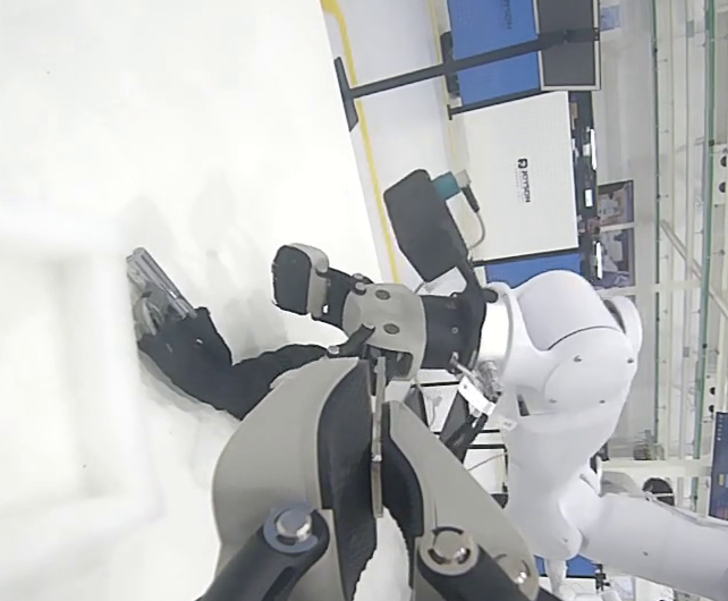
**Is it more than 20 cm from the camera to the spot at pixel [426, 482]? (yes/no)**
no

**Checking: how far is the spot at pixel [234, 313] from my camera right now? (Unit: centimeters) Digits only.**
45.5

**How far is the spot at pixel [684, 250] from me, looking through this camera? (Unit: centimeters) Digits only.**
491.8

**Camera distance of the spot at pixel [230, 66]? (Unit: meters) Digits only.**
0.503

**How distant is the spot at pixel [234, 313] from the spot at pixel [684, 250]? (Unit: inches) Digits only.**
212.0

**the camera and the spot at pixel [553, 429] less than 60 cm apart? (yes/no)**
yes

